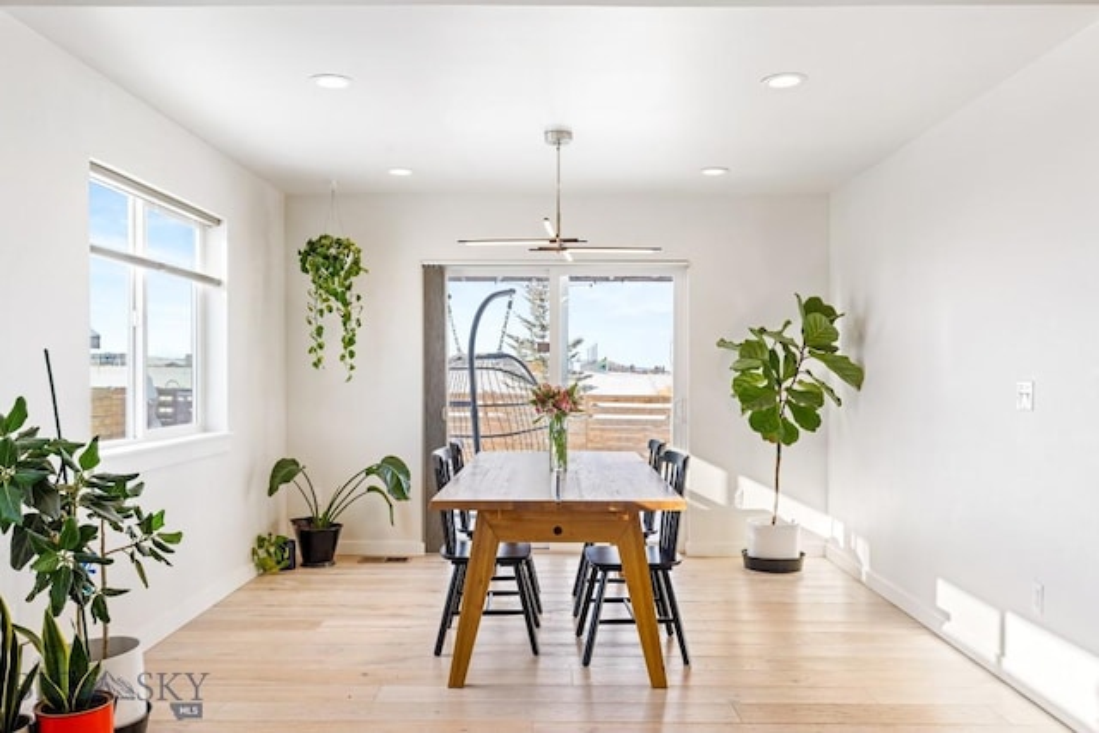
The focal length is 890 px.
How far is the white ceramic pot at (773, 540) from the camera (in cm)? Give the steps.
Endpoints: (748, 537), (800, 537)
Actual size ~ 31.0 cm
Apparent size = 800 - 748 = 52 px
Distance from the camera = focal length * actual size / apparent size = 890 * 31.0 / 52 = 530.6 cm
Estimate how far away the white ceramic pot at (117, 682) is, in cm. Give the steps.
Endpoints: (115, 635), (128, 732)
Actual size ~ 32.1 cm
Apparent size = sqrt((128 - 115)**2 + (732 - 635)**2) = 98 px
Distance from the camera = focal length * actual size / apparent size = 890 * 32.1 / 98 = 291.5 cm
